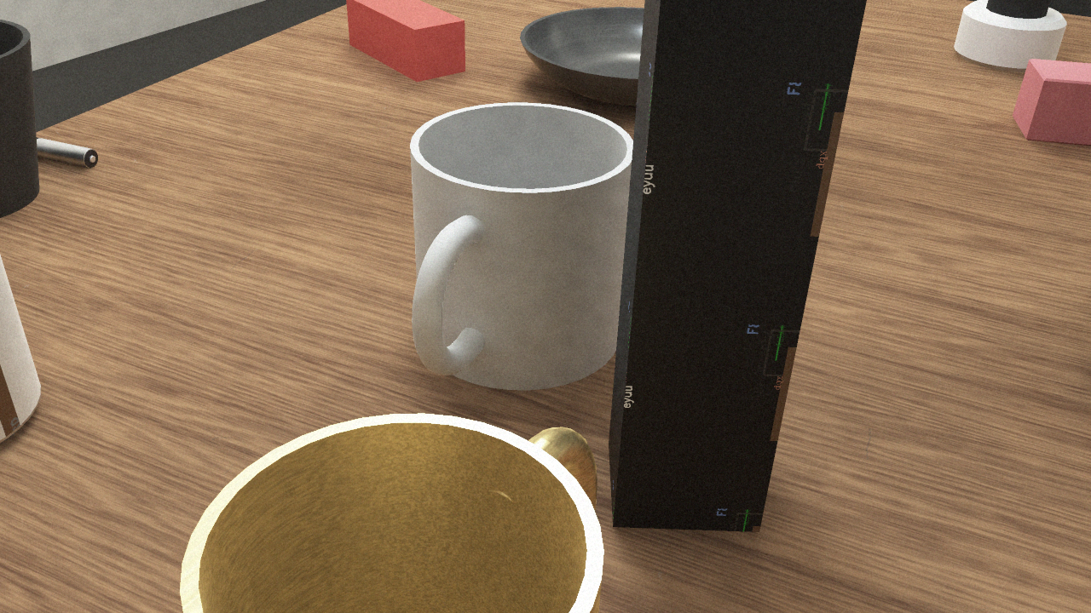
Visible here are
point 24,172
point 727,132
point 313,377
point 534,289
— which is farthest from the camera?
point 24,172

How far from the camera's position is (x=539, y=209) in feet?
1.091

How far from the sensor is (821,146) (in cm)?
24.2

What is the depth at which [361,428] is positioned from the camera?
0.204m

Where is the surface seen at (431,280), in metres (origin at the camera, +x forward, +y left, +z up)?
(0.317, 0.037, 0.008)

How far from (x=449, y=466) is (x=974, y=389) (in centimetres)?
25.3

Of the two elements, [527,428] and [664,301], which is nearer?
[664,301]

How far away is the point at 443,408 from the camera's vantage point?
36.3 centimetres

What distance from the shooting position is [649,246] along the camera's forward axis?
258 millimetres

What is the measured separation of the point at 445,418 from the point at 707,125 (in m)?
0.096

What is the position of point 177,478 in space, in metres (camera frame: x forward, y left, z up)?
(0.328, 0.122, -0.057)

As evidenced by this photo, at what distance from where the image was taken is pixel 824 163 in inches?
9.63

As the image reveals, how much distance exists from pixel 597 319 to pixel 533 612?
164 millimetres

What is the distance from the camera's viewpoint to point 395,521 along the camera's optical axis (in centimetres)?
22.0

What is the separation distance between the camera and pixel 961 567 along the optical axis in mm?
304

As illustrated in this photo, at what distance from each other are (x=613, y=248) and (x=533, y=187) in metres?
0.069

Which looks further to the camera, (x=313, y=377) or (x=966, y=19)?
(x=966, y=19)
